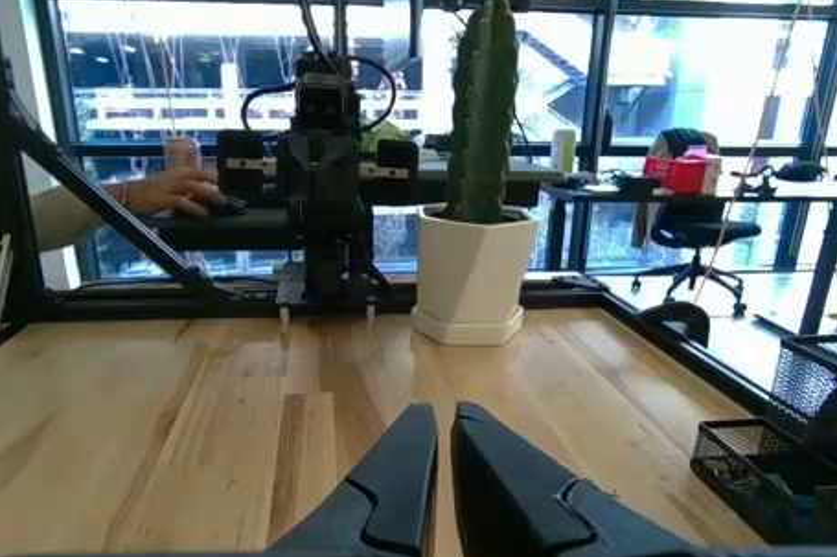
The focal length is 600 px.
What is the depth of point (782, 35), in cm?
355.1
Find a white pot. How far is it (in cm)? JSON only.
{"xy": [473, 254], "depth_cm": 62.1}
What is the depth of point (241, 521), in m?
0.378
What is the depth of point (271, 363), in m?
0.614
